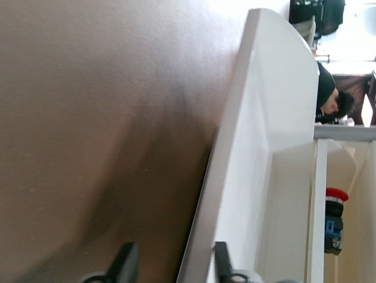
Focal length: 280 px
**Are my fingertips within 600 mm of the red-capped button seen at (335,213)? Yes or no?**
Yes

